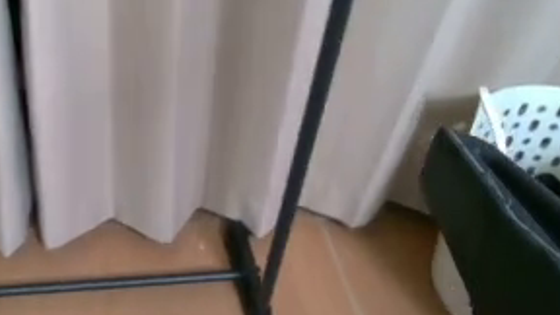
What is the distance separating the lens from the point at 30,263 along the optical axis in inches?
42.69

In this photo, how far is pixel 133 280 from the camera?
3.584ft

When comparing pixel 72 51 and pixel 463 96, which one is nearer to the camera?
pixel 72 51

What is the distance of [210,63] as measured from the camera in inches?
39.53

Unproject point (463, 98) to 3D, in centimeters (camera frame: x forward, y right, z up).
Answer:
(117.8, 30.2, 10.1)

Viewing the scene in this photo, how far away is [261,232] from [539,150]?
521 millimetres

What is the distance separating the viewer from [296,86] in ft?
3.273

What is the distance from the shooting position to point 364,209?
4.097ft

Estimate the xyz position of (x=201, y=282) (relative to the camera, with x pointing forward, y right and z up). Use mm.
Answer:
(1134, -144, -223)

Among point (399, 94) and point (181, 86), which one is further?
point (399, 94)

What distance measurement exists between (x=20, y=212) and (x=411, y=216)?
0.780 m

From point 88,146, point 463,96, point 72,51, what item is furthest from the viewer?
point 463,96

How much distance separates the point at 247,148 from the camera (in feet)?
3.631

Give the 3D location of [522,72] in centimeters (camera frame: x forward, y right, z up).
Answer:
(115.2, 38.4, 13.8)

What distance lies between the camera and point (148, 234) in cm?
114.9

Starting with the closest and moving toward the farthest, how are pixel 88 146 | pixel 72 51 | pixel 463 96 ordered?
pixel 72 51 < pixel 88 146 < pixel 463 96

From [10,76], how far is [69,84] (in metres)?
0.085

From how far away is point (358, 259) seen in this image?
126.2 centimetres

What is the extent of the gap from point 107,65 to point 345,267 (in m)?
0.588

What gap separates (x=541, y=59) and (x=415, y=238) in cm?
40.0

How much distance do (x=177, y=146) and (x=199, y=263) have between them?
0.262m

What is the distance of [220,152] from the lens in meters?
1.140

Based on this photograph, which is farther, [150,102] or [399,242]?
[399,242]
